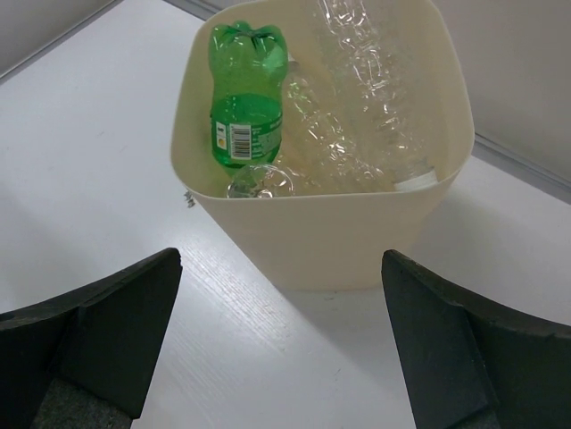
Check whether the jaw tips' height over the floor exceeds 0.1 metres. yes
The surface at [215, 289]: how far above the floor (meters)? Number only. 0.000
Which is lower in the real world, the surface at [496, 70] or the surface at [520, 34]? surface at [496, 70]
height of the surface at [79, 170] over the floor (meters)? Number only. 0.000
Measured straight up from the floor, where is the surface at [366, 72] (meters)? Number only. 0.250
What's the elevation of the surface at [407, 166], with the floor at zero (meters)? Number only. 0.215
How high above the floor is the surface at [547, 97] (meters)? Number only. 0.095
